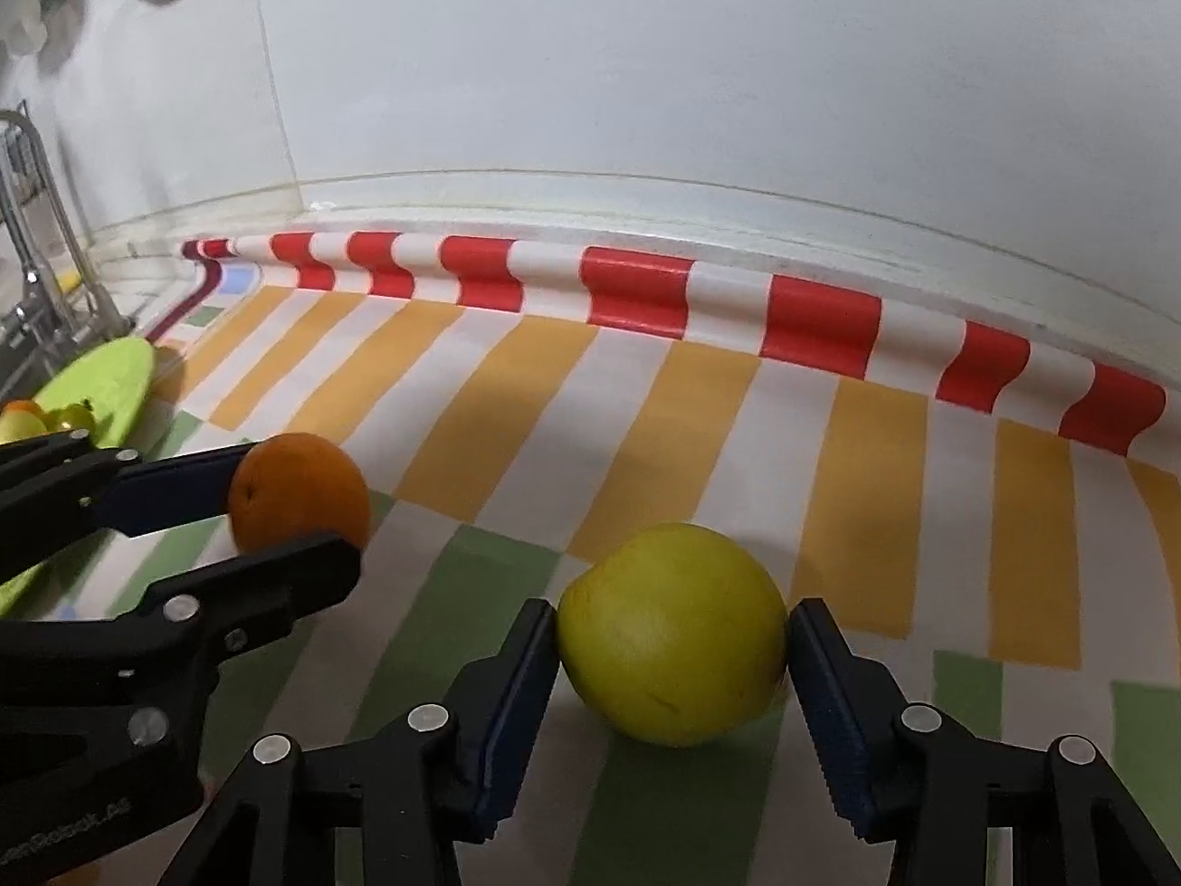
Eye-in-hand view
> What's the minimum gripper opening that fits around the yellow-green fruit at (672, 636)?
0.045 m
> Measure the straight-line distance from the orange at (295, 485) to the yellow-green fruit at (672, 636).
0.090 m
